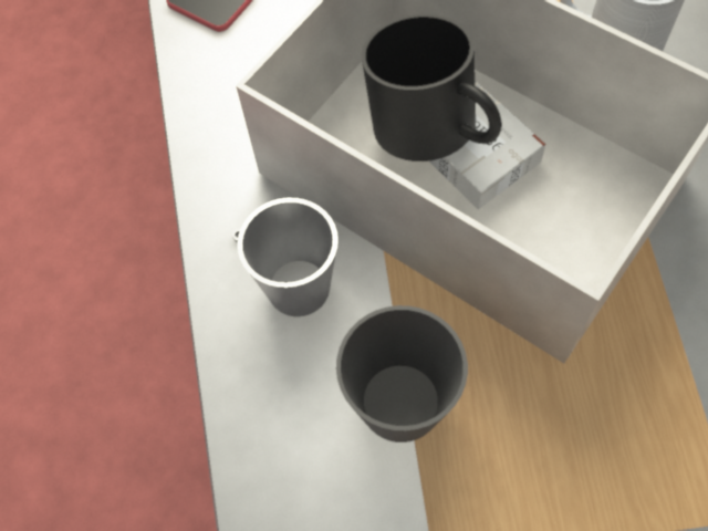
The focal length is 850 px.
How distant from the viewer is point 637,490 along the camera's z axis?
0.60 meters

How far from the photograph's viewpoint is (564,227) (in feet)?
2.28

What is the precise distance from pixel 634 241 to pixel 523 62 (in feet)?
0.75

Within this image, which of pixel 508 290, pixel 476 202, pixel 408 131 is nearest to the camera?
pixel 508 290

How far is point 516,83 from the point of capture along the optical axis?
29.42 inches

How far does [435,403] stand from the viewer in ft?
2.08

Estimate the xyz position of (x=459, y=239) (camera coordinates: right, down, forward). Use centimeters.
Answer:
(7.4, -1.8, 59.3)

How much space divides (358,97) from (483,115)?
4.63 inches

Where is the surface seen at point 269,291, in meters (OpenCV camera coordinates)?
(-0.062, 0.019, 0.618)

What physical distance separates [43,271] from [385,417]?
127.8 centimetres

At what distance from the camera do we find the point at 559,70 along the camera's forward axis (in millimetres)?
699

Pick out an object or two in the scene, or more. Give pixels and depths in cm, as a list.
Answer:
- mug [426, 108]: 63.4 cm
- cup [290, 253]: 68.1 cm

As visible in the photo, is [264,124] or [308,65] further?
[308,65]

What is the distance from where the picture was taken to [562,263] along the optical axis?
68.0 cm

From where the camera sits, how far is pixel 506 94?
75.5cm

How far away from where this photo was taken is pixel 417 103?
2.066ft

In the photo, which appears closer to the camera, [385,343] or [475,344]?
[385,343]

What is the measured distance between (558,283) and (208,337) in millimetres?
276
